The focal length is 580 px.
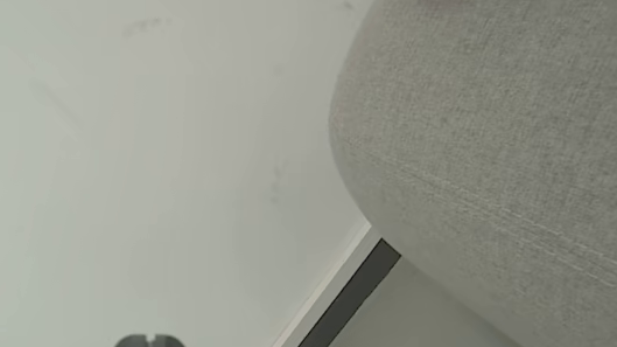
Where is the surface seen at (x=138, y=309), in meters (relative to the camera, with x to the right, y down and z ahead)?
(-0.206, 0.161, 0.672)

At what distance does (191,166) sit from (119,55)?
0.141m

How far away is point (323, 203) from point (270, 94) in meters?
0.150

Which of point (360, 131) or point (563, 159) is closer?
point (563, 159)

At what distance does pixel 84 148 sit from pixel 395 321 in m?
0.447

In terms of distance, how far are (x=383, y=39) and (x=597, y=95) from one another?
0.559ft

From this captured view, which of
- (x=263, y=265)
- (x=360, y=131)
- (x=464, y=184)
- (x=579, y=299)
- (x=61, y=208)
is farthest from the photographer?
(x=263, y=265)

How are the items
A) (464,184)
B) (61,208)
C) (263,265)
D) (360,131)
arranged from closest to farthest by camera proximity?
(464,184) → (360,131) → (61,208) → (263,265)

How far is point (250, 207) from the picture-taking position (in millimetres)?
697

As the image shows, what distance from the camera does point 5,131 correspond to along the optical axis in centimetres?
57.1

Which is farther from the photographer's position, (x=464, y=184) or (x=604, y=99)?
(x=464, y=184)

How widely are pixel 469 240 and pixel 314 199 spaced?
432mm

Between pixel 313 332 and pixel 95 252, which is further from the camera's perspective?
pixel 313 332

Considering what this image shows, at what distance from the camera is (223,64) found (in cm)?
64.5

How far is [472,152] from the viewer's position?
29.3cm

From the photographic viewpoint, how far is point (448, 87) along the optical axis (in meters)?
0.319

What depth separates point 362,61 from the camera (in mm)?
412

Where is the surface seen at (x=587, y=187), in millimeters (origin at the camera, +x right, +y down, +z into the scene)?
(97, 7, 236)

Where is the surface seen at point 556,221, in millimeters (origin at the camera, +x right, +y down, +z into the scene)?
(93, 20, 246)

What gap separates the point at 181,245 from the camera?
2.214 feet

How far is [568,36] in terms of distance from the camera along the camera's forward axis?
0.264 meters

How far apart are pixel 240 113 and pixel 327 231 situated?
187mm

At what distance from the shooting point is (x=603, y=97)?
241 mm
